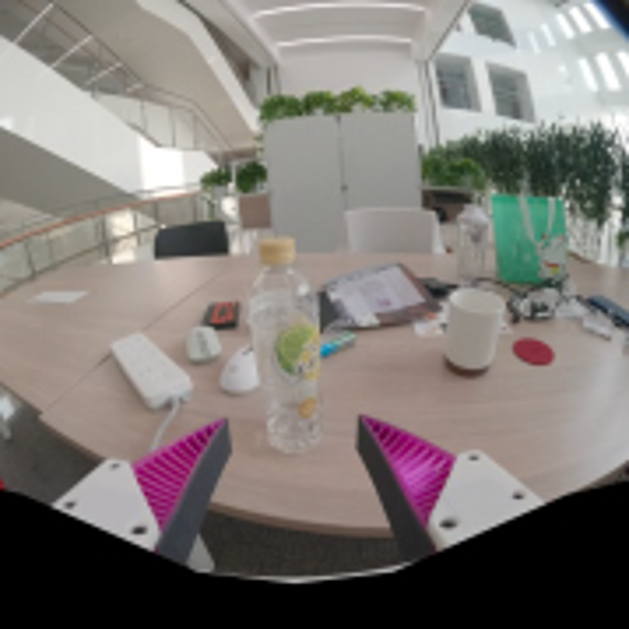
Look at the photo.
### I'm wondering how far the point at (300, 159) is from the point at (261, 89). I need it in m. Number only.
5.70

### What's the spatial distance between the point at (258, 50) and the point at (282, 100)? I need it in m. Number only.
5.19

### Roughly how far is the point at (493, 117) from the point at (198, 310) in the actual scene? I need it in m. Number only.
7.68

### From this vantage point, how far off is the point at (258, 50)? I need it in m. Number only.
5.41

